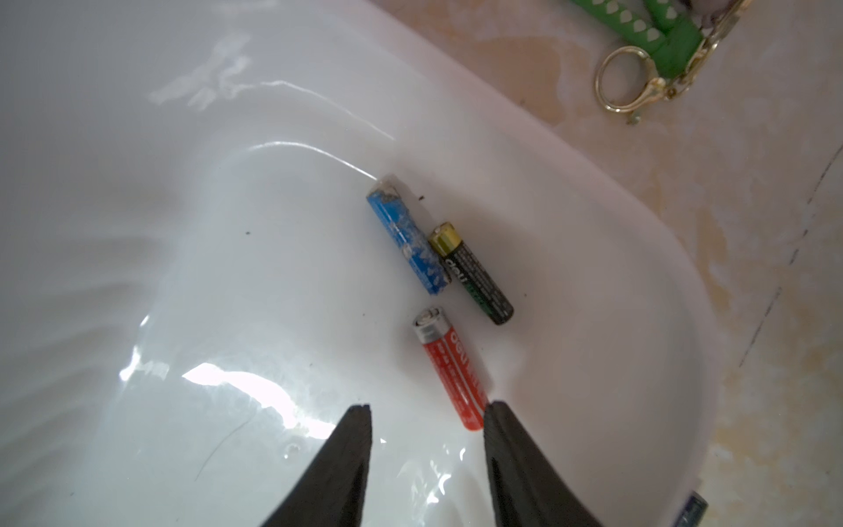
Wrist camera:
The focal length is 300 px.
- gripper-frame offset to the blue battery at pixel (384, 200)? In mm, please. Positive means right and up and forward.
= -15, +59, +37
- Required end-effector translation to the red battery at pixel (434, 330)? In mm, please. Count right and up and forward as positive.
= +3, +16, +26
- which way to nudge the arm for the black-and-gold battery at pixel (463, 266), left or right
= right
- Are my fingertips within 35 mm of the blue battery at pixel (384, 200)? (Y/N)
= N.
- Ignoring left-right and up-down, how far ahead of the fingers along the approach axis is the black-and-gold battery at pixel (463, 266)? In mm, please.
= 36
